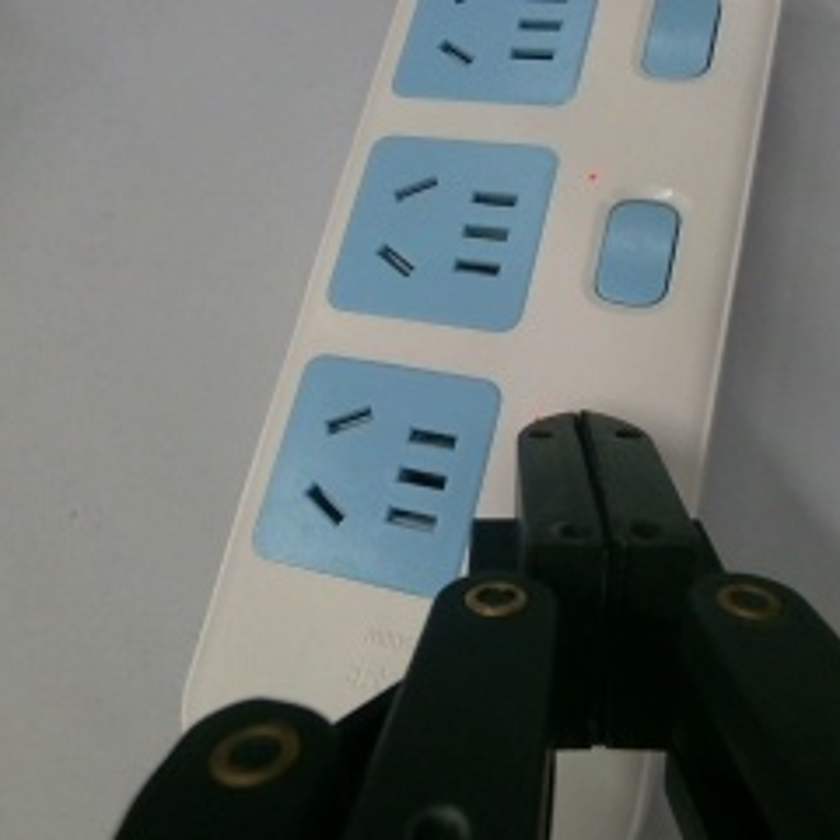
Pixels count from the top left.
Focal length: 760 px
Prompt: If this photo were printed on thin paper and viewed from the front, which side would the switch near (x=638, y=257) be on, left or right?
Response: right

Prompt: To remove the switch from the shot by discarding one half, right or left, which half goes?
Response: right

